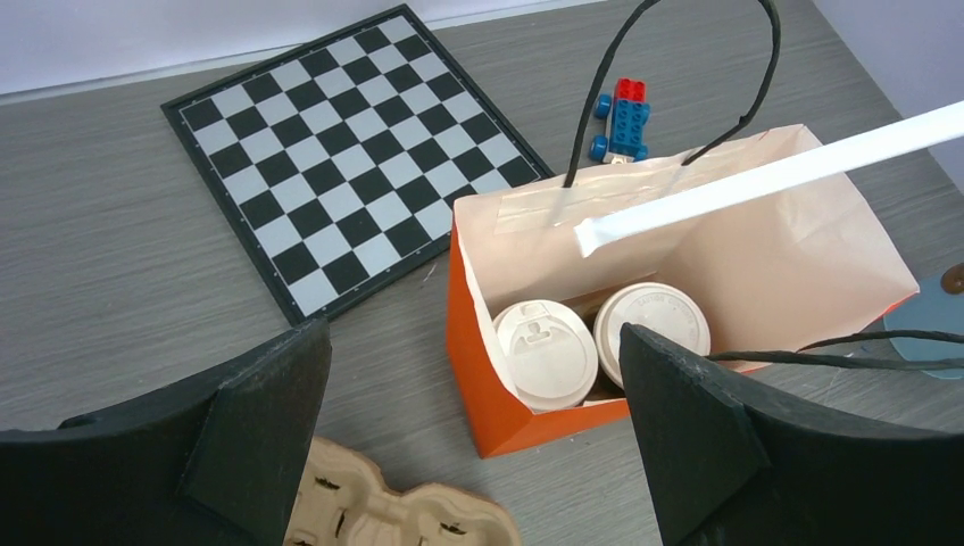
The tan pulp cup tray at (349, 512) left of the gripper?
yes
From the fingertips, how far forward (along the gripper axis) is the white straw? In cm, please. Just the number.
6.6
fingertips to the tan pulp cup tray, forward component along the approach axis only? In cm, please. Just the number.
2.1
Should you shift left or right to be lined up with the white straw?
right
